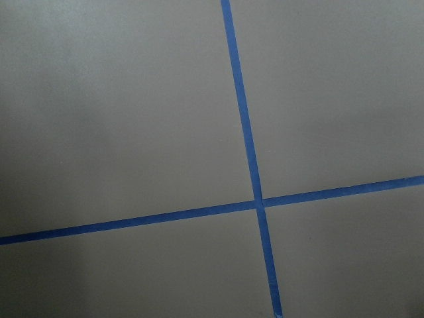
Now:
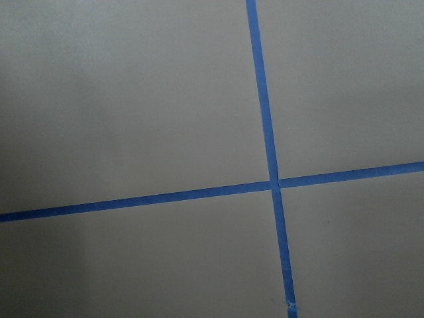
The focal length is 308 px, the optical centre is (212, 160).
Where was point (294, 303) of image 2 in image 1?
[281, 316]
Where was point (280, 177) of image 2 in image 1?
[264, 197]
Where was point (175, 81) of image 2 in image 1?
[165, 110]
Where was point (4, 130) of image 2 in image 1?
[8, 159]
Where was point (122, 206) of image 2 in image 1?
[118, 227]
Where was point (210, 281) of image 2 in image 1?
[201, 296]
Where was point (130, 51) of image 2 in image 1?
[122, 83]
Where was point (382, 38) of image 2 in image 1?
[353, 66]
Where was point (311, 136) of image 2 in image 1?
[291, 158]
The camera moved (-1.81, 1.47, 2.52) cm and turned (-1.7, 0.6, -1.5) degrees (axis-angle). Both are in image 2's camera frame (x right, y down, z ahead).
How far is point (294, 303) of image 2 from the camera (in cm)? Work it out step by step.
Match in image 1: (281, 316)
Lens distortion: small
With the camera's turn undone = (281, 316) rotated by (1.7, -0.6, 1.5) degrees = (273, 306)
Parallax in x = 273 - 294 = -21 px
Pixels from centre = 273 - 212 = 61 px
Depth = (focal length * move right - pixels from centre * move ahead) / parallax = (308 * (-1.81) - 61 * 2.52) / (-21) = (-557.48 - 153.72) / (-21) = -711.2 / (-21) = 33.9 cm
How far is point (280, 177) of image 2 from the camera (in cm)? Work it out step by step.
Match in image 1: (264, 197)
Lens distortion: small
With the camera's turn undone = (264, 197) rotated by (1.7, -0.6, 1.5) degrees = (260, 189)
Parallax in x = 260 - 280 = -20 px
Pixels from centre = 260 - 212 = 48 px
Depth = (focal length * move right - pixels from centre * move ahead) / parallax = (308 * (-1.81) - 48 * 2.52) / (-20) = (-557.48 - 120.96) / (-20) = -678.44 / (-20) = 33.9 cm
